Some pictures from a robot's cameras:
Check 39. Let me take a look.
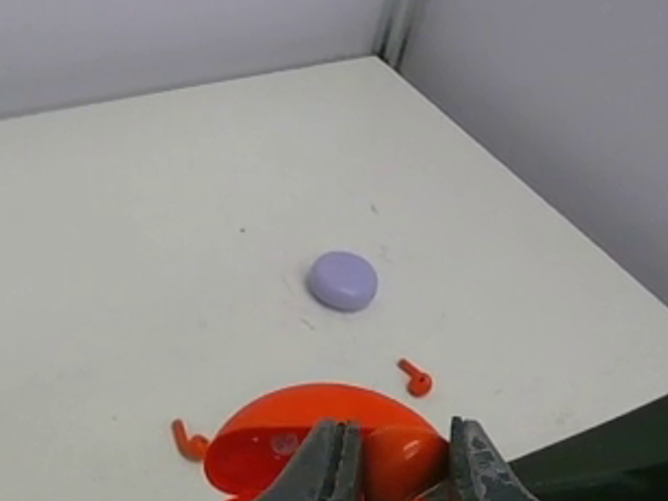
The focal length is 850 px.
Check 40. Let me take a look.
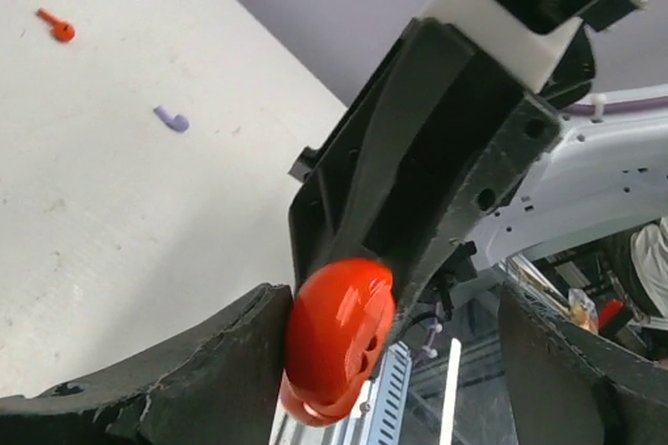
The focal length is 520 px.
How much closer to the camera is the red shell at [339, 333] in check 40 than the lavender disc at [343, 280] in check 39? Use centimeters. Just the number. 47.0
